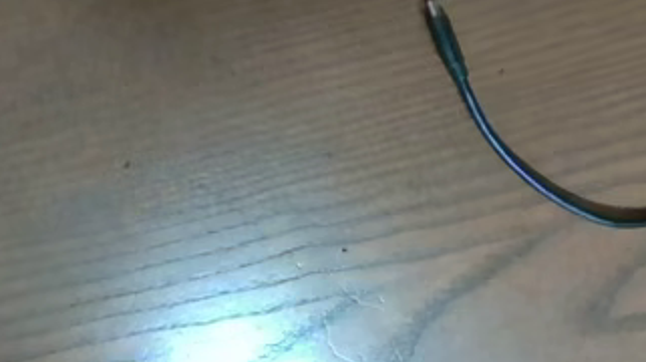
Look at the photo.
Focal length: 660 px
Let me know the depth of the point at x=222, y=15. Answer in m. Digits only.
0.246
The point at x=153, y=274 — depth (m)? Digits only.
0.254
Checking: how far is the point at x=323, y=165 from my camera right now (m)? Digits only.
0.260
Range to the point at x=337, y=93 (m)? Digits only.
0.257
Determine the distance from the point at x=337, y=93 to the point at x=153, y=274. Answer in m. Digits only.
0.100
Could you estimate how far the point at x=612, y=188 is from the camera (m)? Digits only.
0.283
